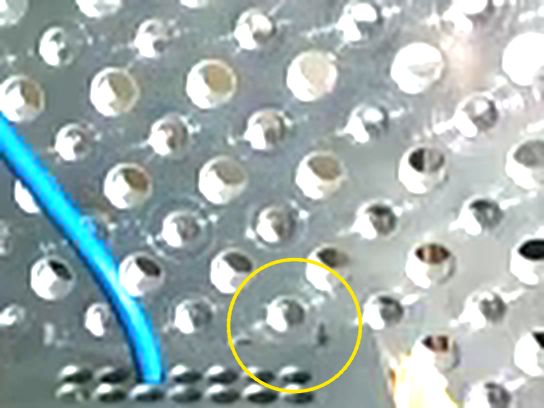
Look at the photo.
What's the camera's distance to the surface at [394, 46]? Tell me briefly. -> About 9.1 in.
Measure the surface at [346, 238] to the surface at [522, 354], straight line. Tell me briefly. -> Straight line: 1.7 in.
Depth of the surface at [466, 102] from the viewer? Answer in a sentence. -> The surface at [466, 102] sits about 9.2 in away.
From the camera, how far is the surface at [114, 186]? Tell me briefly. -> Close to 9.8 in.
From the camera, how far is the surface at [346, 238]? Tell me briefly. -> Maybe 9.6 in.
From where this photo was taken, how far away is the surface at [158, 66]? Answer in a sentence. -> The camera is 9.4 in from the surface at [158, 66].
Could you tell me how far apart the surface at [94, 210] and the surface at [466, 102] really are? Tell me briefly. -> About 3.1 in apart.
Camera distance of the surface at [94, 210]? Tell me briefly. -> Roughly 9.8 in.
